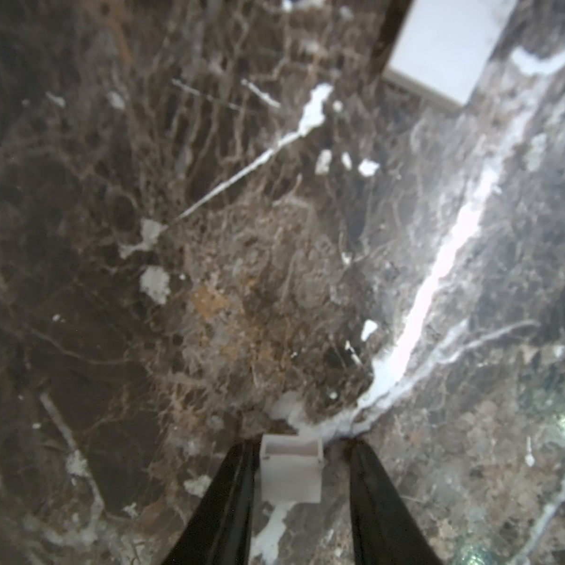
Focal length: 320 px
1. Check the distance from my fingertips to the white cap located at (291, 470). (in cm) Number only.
0.4
